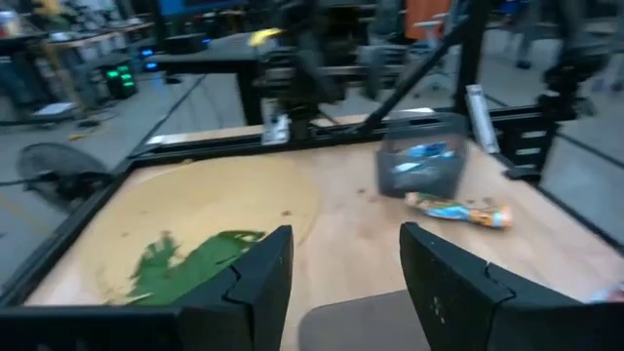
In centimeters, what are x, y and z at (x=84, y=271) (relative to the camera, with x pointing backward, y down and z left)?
(-41.8, 12.4, 30.8)

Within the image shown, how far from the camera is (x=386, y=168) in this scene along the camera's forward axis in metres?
0.510

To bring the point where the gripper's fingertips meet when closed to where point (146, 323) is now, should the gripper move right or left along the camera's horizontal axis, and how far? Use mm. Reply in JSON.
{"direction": "left", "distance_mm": 29}

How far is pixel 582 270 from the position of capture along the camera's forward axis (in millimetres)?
359

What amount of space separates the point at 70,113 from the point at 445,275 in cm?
468.5

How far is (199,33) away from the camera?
3.606 feet

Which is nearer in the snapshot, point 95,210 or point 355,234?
point 355,234

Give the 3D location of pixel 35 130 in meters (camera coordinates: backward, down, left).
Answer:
(-3.535, -0.550, 3.159)

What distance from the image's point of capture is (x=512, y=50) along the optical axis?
4779 millimetres

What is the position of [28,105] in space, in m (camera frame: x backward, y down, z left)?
(-3.541, -0.827, 3.240)

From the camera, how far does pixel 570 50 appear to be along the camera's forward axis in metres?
0.649

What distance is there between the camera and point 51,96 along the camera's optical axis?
12.058 feet

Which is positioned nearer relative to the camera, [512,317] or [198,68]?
[512,317]

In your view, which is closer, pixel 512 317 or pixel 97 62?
pixel 512 317

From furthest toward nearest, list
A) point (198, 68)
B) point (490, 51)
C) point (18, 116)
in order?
point (490, 51) → point (18, 116) → point (198, 68)

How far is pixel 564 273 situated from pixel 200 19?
4.207 feet

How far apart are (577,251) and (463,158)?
0.184 m

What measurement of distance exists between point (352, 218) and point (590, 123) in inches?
125.64

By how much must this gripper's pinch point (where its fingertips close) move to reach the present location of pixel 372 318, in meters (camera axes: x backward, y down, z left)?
(-0.154, 0.098, -0.039)

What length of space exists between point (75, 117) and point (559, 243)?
4.662 metres

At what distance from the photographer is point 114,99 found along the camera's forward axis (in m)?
4.407

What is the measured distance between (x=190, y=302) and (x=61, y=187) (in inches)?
81.58

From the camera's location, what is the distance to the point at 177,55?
1.087 m

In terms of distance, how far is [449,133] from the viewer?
1.769 feet

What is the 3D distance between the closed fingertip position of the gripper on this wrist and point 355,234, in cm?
34.1

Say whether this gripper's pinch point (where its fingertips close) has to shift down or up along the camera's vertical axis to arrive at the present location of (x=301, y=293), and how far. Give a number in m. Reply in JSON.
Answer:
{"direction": "down", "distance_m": 0.114}

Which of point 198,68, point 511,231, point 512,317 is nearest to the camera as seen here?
point 512,317
